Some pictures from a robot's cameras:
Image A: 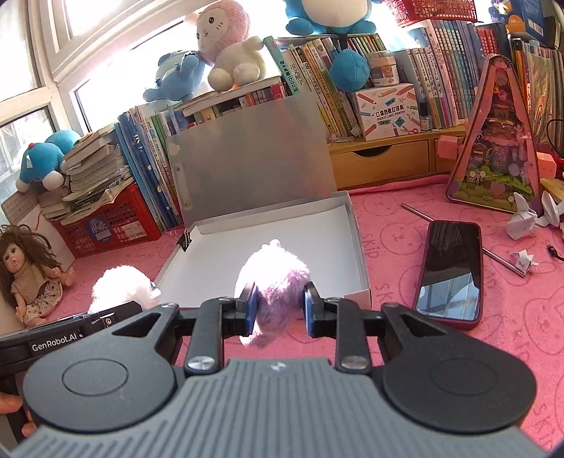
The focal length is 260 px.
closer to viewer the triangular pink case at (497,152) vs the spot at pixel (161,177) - The triangular pink case at (497,152).
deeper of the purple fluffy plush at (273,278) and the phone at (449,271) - The phone.
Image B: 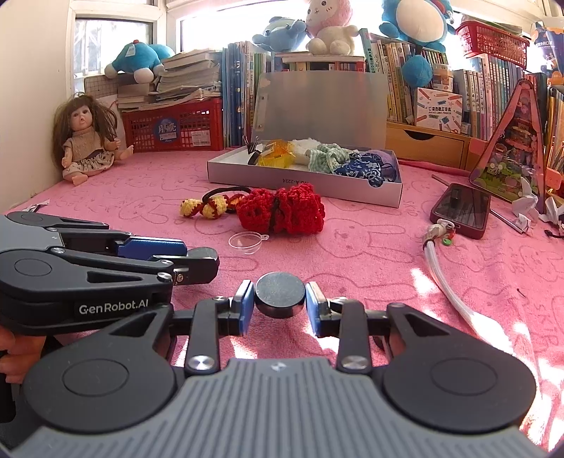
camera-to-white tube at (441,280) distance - 0.183 m.
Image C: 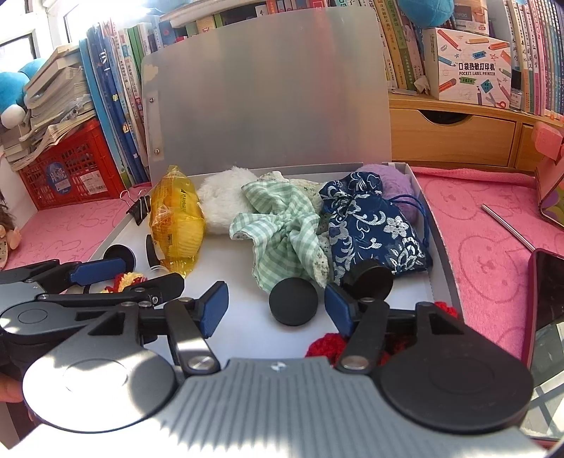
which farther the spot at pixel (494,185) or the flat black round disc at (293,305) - The spot at pixel (494,185).
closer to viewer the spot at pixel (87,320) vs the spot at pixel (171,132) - The spot at pixel (87,320).
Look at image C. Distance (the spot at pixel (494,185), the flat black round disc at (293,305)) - 0.300 m.
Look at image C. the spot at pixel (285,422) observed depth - 0.038 m.
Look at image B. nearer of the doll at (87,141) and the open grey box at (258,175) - The open grey box.
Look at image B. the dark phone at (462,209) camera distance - 0.300 m.
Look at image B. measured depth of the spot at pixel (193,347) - 0.063 m.
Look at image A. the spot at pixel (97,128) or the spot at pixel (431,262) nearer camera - The spot at pixel (431,262).
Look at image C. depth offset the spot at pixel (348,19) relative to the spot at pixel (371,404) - 0.176 m.
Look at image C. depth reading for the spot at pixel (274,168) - 0.284 m.
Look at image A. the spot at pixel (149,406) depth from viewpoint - 0.038 m.
